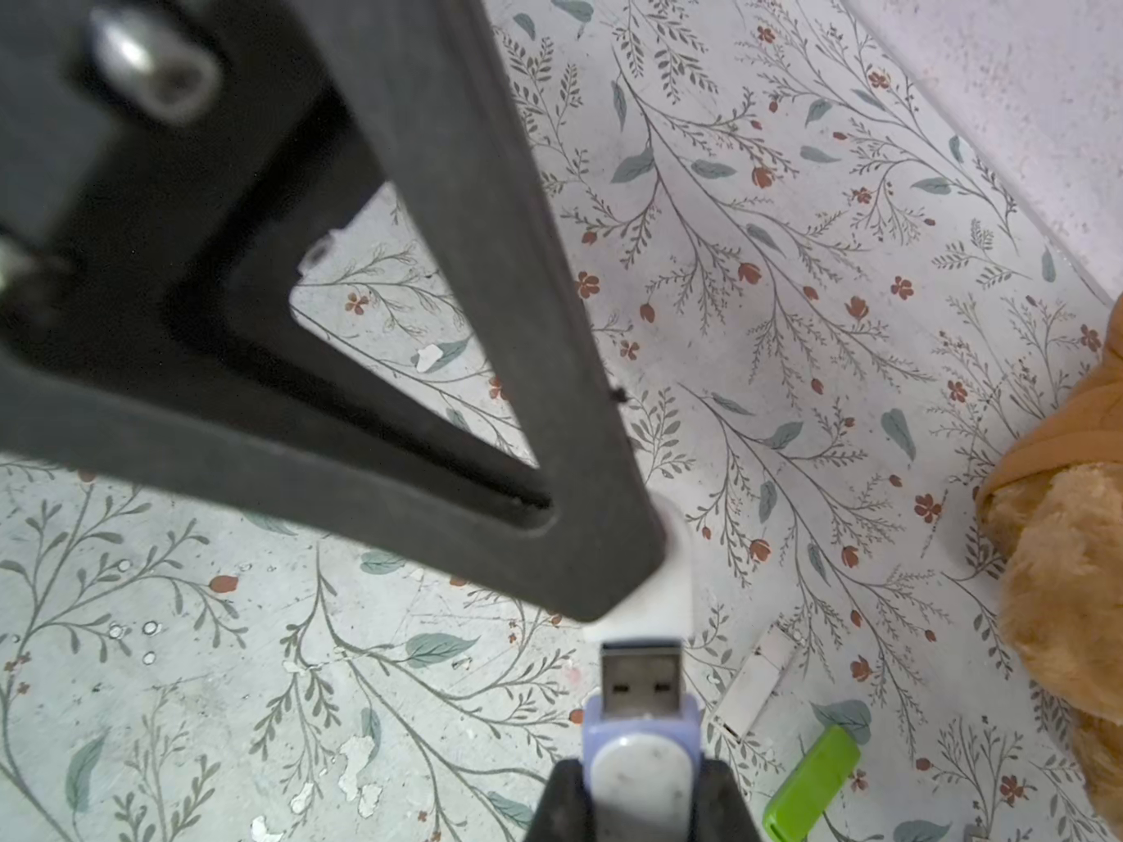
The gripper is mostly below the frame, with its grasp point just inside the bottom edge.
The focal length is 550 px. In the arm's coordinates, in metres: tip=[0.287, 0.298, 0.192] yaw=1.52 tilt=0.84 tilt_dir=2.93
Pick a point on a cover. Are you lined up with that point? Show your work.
Cover: at (674, 582)
Going straight down, the gripper lands at: (644, 795)
Offset right in the picture ≈ 0.000 m
Offset up in the picture ≈ 0.029 m
Picture right, in the arm's axes = (cos(yaw), sin(yaw)) = (cos(1.52), sin(1.52)) = (0.051, 0.999)
Picture up, in the arm's axes = (-sin(yaw), cos(yaw)) = (-0.999, 0.051)
Move = offset right · picture right + offset up · picture up = 0.000 · (0.051, 0.999) + 0.029 · (-0.999, 0.051) = (-0.029, 0.001) m
Goal = tip + move = (0.287, 0.298) + (-0.029, 0.001) = (0.258, 0.299) m
Distance to move = √((-0.029)² + 0.001²) = 0.029 m
Lined up (within 0.02 m)? 0.029 ≥ 0.02, so no
